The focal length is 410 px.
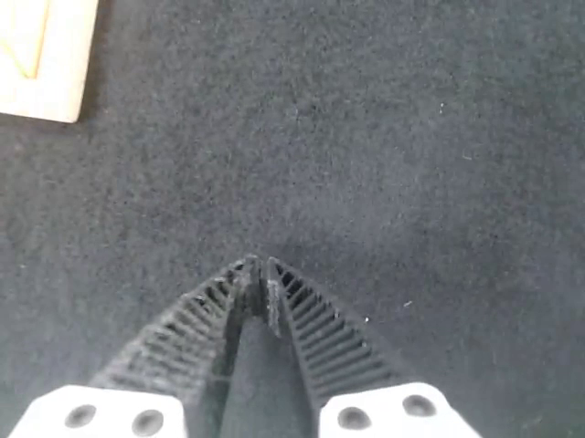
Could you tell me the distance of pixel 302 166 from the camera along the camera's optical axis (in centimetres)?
14.5

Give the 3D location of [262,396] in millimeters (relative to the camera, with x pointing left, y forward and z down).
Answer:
(8, 139, 61)

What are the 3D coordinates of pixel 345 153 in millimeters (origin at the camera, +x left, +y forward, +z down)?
(-20, 145, -21)

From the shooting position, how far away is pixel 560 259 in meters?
0.146

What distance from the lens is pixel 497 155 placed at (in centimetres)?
14.7

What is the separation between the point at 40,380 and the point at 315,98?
133 millimetres

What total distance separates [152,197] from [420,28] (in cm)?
11.1

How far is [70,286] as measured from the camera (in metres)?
0.141

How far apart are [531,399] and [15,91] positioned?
0.671 ft

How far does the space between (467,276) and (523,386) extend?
0.140ft

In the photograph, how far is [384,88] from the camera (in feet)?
0.481

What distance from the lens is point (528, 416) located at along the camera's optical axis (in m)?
0.143

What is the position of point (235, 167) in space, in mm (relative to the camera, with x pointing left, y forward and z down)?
(18, 144, -16)

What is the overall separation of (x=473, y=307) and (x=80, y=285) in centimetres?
13.4

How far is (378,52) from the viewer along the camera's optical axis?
0.482ft

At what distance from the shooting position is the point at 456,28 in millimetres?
144

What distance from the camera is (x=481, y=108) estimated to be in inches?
5.81

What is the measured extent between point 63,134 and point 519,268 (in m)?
0.164
